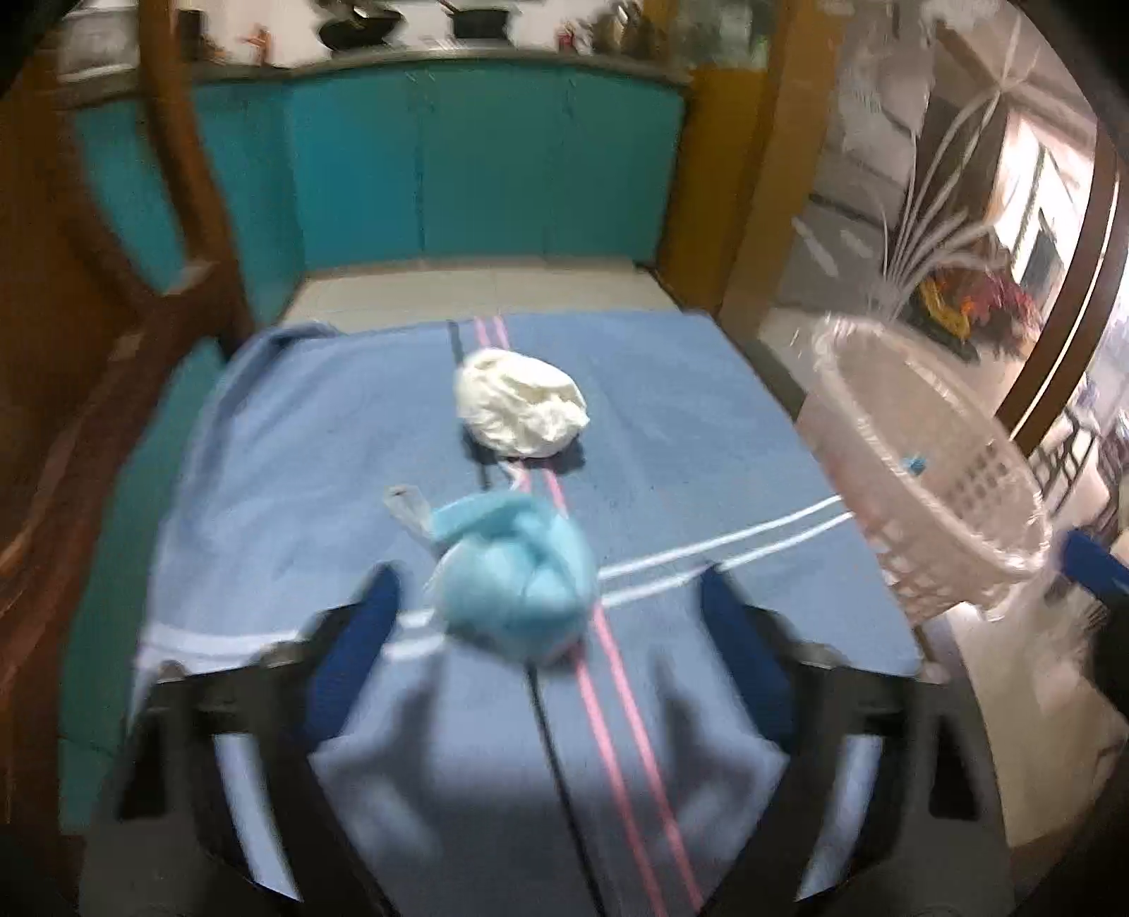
width of the white crumpled wad near <519, 413>? Report lengths in centimetres. Reply in plain English.
Just about 7.0 cm.
Which is closer: the light blue wad near <512, 575>, the white crumpled wad near <519, 413>? Reply in plain English.
The light blue wad is closer.
